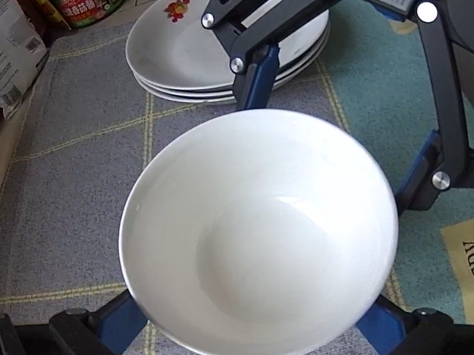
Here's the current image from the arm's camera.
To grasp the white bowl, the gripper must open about 10.7 cm.
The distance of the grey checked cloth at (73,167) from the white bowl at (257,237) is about 21.4 cm.
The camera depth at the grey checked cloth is 30.6 cm.
